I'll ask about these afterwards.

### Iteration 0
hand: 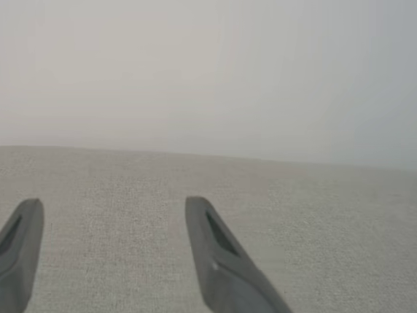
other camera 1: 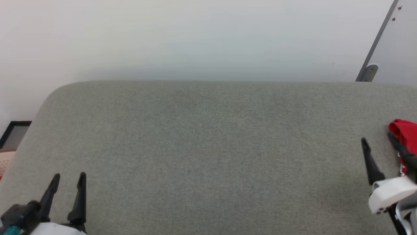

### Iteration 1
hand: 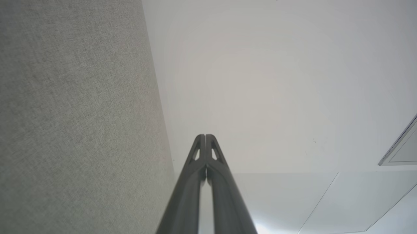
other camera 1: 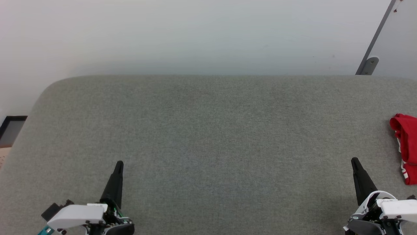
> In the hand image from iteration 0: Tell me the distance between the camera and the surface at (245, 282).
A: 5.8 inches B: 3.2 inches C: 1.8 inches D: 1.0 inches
B
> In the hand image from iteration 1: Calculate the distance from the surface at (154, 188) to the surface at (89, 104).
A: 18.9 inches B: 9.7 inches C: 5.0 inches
B
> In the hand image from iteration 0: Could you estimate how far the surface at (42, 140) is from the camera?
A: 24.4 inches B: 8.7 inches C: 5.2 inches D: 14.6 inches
A
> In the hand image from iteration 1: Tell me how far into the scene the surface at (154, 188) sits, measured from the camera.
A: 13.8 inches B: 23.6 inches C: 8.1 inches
A
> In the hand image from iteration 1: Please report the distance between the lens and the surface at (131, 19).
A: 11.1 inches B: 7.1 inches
A
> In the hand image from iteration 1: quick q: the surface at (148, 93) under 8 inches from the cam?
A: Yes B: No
B
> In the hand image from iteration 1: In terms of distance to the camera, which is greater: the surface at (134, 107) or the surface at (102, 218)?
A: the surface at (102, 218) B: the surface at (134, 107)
B
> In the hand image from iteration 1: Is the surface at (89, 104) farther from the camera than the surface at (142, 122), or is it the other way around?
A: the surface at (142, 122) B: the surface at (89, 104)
A
